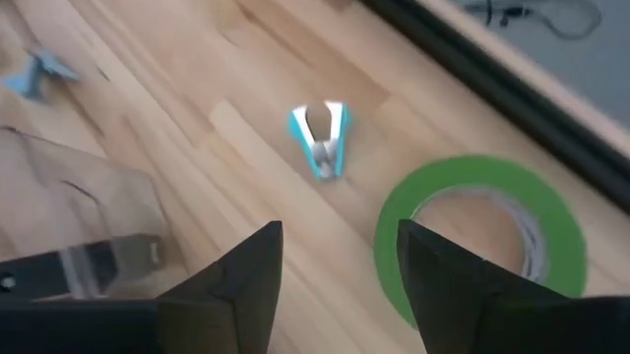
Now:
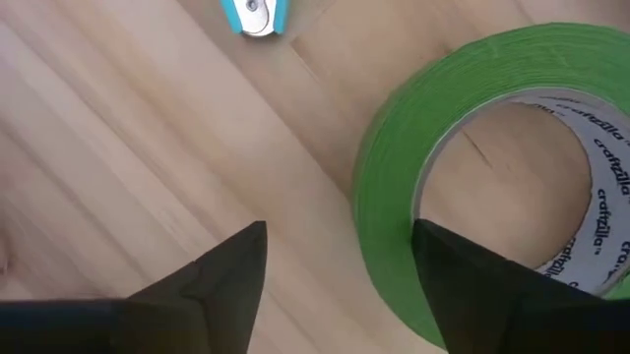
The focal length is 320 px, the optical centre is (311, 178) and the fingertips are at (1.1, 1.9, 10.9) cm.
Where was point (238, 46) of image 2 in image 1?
[318, 183]
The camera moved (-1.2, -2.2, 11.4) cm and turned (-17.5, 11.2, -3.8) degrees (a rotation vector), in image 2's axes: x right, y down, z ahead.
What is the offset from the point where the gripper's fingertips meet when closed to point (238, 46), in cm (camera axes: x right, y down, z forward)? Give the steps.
In image 1: (318, 183)
Lens distortion: small
Corrected for the turn = (318, 183) rotated by (17.5, -11.2, 3.8) degrees = (256, 80)
Shift in y = 80 - 46 = 34 px
Pixels from centre = 80 - 178 = -98 px
Depth = (focal length · move down - pixels from centre · move ahead) / shift = (320 · (-2.2) - (-98) · 11.4) / 34 = (-704 - (-1117.2)) / 34 = 413.2 / 34 = 12.2 cm
Right of the camera = (x - centre x) · depth / focal length = (238 - 311) · 12.2 / 320 = -2.8 cm
Down from the camera = (y - centre y) · depth / focal length = (46 - 178) · 12.2 / 320 = -5.0 cm
Offset = (right, down, depth) - fingertips = (-2.8, -5.0, 12.2) - (1.1, 1.9, 10.9) = (-3.9, -6.9, 1.3) cm
Is that point where the fingertips would close? no
